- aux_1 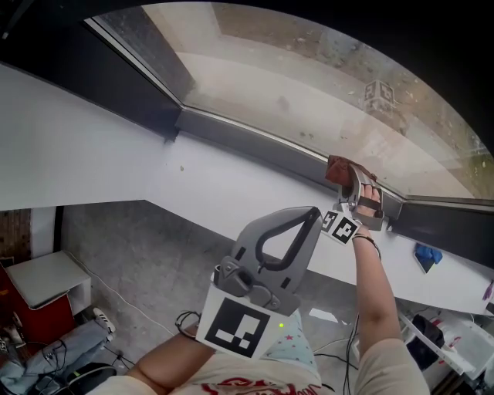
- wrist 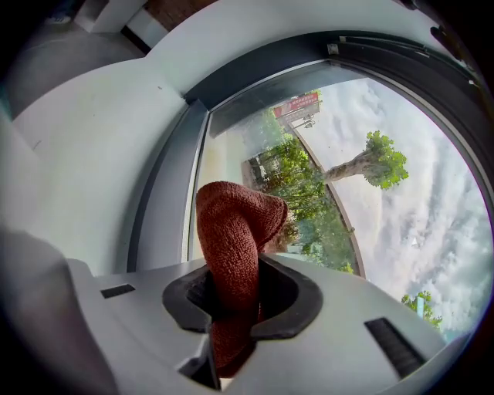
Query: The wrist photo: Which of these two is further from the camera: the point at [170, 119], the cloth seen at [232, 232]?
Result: Of the point at [170, 119] and the cloth seen at [232, 232], the more remote from the camera is the point at [170, 119].
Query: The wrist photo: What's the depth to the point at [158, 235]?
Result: The distance from the camera to the point at [158, 235] comes out to 142 mm.
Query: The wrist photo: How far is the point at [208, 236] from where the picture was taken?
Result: The point at [208, 236] appears at a camera distance of 75 mm.
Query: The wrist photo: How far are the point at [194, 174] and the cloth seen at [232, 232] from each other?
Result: The segment joining the point at [194, 174] and the cloth seen at [232, 232] has a length of 227 mm.
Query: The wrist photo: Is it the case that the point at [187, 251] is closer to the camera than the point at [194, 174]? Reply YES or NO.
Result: YES
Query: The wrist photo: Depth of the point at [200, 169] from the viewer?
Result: The point at [200, 169] has a depth from the camera of 280 mm.
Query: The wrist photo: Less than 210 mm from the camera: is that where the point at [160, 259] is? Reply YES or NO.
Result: YES
